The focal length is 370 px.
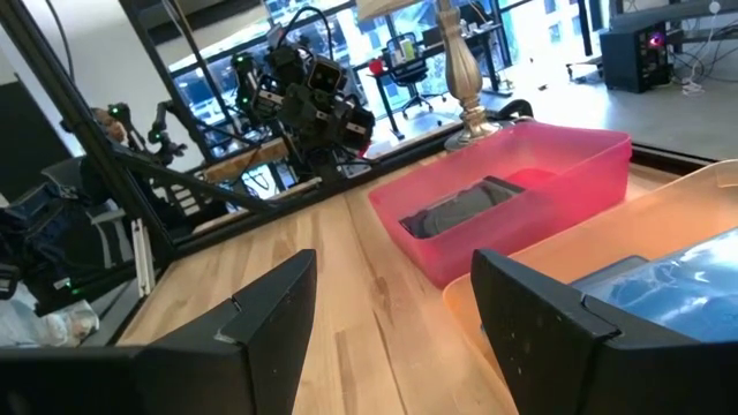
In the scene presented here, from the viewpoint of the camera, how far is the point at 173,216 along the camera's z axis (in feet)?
2.628

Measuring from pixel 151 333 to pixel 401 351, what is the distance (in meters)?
0.383

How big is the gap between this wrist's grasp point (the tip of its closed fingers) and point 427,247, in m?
0.247

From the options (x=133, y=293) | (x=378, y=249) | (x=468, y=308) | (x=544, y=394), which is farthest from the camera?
(x=133, y=293)

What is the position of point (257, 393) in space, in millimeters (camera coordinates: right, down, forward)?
(-19, 32, 64)

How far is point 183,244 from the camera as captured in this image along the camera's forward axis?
29.82 inches

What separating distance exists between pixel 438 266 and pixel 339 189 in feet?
1.367

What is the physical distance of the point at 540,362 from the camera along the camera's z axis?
0.073 metres

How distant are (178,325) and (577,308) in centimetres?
54.8

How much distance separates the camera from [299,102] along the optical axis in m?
0.553

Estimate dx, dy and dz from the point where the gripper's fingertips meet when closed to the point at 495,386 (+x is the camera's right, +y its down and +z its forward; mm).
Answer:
(79, 106, 151)

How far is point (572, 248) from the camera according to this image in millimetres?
346

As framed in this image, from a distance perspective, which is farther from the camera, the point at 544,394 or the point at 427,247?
the point at 427,247

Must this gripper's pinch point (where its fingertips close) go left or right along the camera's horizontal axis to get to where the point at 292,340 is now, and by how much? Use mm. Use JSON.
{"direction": "left", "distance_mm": 27}

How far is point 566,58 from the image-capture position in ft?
12.212

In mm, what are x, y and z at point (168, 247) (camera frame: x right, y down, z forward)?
(-394, 76, 739)

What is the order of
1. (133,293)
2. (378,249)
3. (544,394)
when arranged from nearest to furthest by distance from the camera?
(544,394) < (378,249) < (133,293)

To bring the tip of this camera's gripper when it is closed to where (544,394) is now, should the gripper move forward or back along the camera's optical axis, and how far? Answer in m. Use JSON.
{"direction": "back", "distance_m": 0.037}

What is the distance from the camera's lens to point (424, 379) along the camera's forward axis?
0.943 ft

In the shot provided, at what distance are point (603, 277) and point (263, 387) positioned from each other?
1.027 ft

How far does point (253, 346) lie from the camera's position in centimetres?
6.1

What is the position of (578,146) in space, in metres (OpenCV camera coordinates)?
(0.245, -0.072, 0.433)

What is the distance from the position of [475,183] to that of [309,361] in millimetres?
310

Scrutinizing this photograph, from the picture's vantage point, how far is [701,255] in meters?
0.263

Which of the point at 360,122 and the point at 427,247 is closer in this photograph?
the point at 427,247

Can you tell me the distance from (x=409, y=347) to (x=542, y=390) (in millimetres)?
263

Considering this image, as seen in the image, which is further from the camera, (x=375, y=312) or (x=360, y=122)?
(x=360, y=122)
